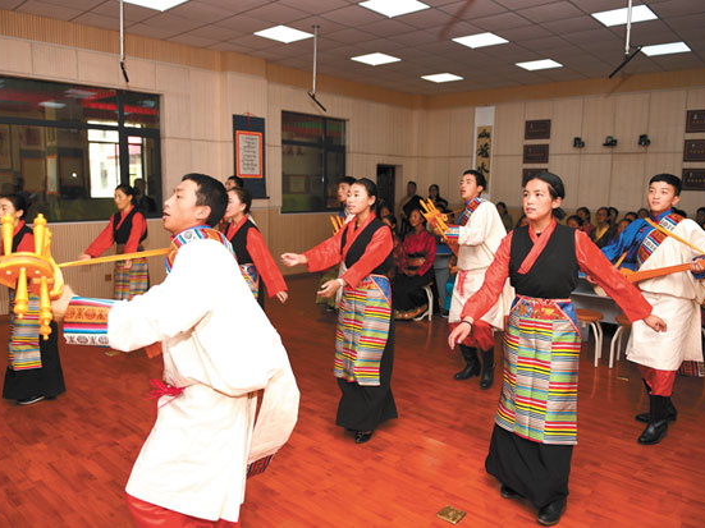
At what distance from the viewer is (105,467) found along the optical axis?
2.95 m

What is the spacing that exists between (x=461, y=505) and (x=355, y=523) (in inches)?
20.8

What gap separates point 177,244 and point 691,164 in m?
8.95

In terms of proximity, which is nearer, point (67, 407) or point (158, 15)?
point (67, 407)

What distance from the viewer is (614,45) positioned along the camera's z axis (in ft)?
23.4

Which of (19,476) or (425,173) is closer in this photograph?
(19,476)

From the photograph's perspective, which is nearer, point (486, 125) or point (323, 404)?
point (323, 404)

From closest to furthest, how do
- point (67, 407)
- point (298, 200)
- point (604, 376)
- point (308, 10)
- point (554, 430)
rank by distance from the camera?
point (554, 430), point (67, 407), point (604, 376), point (308, 10), point (298, 200)

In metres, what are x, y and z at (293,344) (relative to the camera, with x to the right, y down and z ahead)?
(-0.56, 0.77, 5.38)

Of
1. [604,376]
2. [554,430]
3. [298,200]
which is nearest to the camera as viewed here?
[554,430]

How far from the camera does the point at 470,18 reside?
20.3 ft

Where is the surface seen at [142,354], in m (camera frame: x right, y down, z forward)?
(-1.88, 0.81, 5.01)

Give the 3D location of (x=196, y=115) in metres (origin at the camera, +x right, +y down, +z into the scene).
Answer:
(-2.13, -2.02, 7.63)

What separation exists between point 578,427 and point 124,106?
6332mm

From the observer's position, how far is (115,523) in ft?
8.11

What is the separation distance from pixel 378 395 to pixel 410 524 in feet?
3.01

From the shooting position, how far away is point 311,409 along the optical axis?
12.5 ft

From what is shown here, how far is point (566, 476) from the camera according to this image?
2.53 metres

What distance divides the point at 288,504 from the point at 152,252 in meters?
1.38

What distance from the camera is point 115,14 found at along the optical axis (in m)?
6.03

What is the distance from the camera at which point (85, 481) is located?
281 centimetres

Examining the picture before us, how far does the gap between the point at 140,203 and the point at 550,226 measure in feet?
20.2

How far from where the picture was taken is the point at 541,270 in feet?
8.23
